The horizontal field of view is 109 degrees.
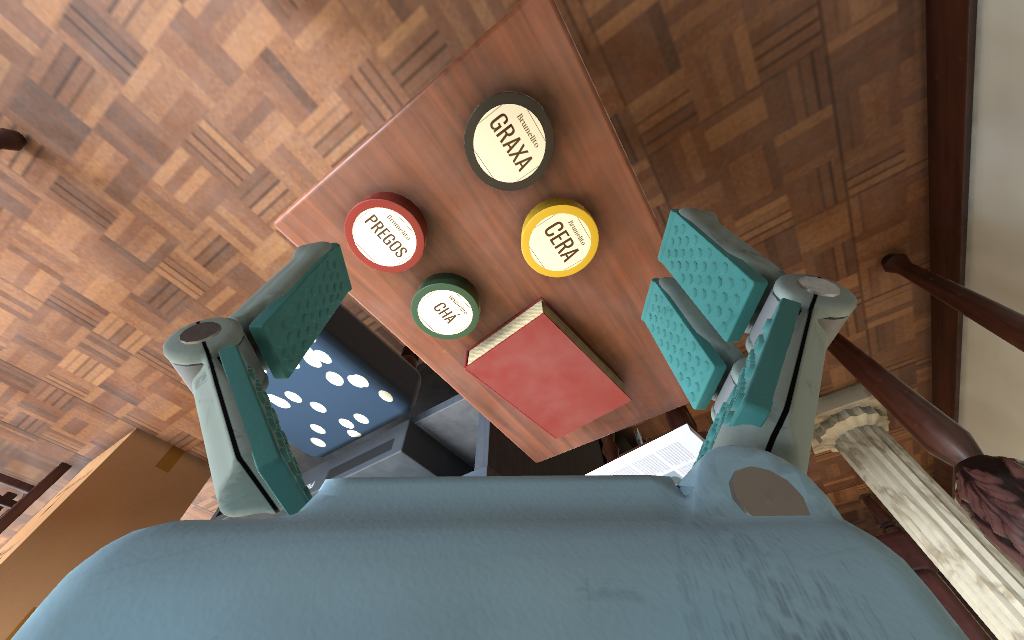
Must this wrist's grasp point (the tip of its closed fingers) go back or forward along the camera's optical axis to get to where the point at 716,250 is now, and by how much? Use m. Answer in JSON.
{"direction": "back", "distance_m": 0.033}

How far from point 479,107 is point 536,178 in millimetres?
79

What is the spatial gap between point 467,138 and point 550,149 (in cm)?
7.6

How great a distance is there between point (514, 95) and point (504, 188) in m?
0.078

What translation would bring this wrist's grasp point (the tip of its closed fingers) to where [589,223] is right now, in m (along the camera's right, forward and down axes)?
(0.084, 0.252, -0.083)

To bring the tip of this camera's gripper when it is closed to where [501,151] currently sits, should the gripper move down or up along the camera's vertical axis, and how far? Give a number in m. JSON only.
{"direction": "up", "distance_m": 0.139}

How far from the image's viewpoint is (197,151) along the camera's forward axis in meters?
0.799

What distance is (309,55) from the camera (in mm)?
702

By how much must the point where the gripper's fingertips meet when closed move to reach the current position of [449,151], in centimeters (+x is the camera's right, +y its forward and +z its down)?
(-5.9, 23.8, -15.1)

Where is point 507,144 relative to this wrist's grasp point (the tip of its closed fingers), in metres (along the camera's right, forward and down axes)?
(-0.001, 0.208, -0.144)

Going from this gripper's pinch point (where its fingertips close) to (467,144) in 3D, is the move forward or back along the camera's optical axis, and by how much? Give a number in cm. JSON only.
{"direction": "forward", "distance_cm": 20.8}

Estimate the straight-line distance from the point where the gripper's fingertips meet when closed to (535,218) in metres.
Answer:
0.265

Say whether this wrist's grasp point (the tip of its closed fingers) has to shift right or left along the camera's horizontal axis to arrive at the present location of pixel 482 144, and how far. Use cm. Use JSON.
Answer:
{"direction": "left", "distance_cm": 2.3}

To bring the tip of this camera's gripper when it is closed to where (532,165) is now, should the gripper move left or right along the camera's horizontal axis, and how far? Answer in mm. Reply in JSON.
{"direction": "right", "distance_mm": 23}

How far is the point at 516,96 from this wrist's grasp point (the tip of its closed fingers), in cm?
25.5

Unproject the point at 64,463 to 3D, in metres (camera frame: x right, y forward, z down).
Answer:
(-1.768, 1.456, 0.567)

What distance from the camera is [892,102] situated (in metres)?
0.754

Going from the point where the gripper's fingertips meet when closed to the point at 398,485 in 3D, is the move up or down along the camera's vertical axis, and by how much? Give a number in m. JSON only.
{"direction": "down", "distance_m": 0.036}

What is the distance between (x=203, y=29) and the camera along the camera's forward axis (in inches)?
26.71

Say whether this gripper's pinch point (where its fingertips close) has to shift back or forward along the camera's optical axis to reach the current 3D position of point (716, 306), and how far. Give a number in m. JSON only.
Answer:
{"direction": "back", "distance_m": 0.033}
